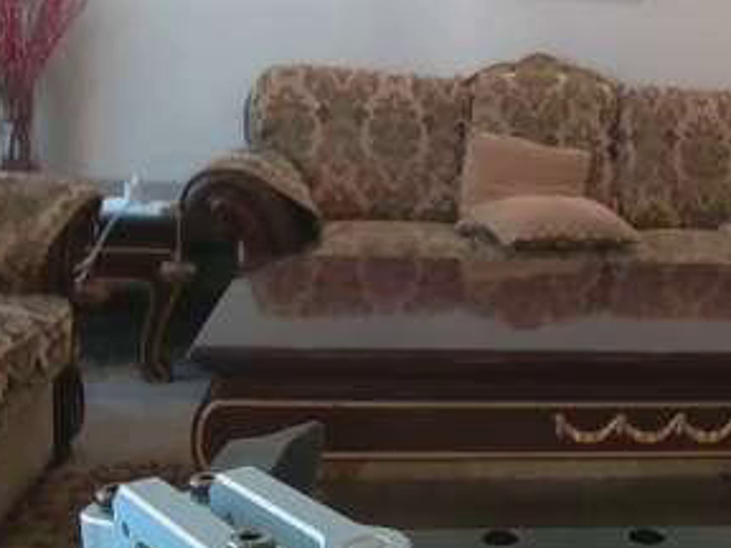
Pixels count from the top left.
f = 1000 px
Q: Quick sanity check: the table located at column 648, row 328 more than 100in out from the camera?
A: No.
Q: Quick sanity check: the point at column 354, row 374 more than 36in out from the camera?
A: Yes.
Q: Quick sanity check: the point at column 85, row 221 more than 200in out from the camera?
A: No.
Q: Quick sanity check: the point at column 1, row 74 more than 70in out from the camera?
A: Yes.
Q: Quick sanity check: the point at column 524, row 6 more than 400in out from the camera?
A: No.
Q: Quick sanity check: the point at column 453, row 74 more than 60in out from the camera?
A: Yes.
